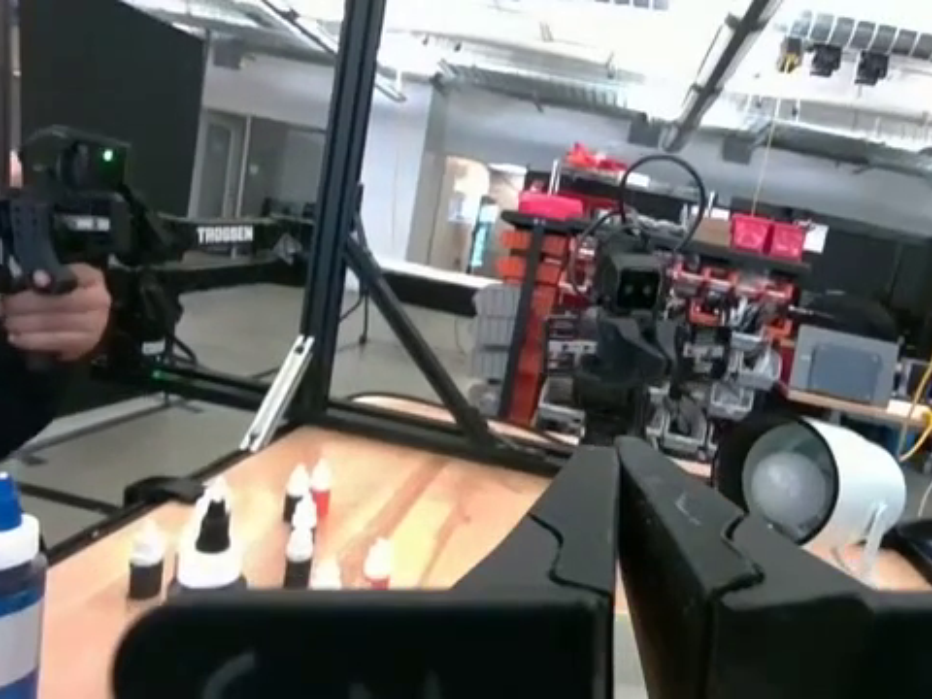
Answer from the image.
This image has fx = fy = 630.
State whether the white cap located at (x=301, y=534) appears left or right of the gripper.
left
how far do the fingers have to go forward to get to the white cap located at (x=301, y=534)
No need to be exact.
27 cm
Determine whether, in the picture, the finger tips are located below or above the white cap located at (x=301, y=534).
above
